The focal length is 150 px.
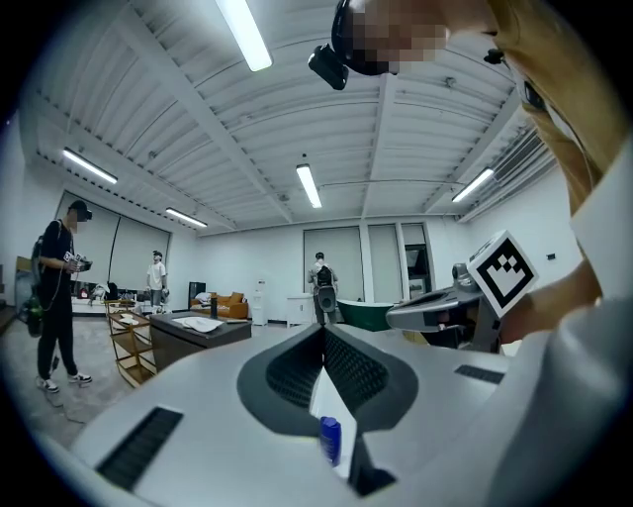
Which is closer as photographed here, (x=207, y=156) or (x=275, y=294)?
(x=207, y=156)

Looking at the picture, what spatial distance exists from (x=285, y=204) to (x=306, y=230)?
1091mm

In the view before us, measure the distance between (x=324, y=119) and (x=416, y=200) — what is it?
125.15 inches

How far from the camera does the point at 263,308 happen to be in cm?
348.0

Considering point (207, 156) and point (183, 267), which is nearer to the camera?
point (207, 156)

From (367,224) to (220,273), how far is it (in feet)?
14.462

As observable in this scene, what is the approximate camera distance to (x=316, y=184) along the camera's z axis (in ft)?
8.497

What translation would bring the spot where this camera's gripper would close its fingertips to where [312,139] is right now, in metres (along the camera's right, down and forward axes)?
(-0.105, -1.518, 1.540)

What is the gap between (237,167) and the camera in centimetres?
187.3

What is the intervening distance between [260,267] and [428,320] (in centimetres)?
404.9

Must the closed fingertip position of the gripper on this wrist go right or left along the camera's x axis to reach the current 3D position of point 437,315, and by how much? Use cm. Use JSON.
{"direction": "right", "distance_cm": 12.0}

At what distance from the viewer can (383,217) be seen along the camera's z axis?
3.854 meters

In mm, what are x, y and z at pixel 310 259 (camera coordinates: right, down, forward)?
(-243, 189, 3809)

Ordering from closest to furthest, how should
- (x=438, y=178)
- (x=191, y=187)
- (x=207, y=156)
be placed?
1. (x=207, y=156)
2. (x=191, y=187)
3. (x=438, y=178)

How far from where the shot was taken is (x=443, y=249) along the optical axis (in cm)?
334.5

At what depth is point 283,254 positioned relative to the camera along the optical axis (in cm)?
383.0

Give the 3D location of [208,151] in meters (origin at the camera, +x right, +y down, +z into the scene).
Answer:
(-1.432, -1.308, 1.430)

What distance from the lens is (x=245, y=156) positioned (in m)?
1.724

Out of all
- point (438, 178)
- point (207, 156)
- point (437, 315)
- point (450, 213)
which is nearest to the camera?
point (437, 315)

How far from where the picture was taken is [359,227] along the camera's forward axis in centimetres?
385.8

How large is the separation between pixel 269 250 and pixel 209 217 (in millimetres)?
1699

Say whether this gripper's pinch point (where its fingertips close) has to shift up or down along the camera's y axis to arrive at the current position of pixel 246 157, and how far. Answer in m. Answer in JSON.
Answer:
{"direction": "up", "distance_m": 1.371}

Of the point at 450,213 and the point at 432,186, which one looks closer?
the point at 432,186

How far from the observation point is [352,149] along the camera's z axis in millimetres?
1879

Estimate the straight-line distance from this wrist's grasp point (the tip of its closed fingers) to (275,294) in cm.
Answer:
382.1

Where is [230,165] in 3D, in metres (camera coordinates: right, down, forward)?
(-1.286, -1.261, 1.799)

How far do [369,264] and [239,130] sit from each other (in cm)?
363.1
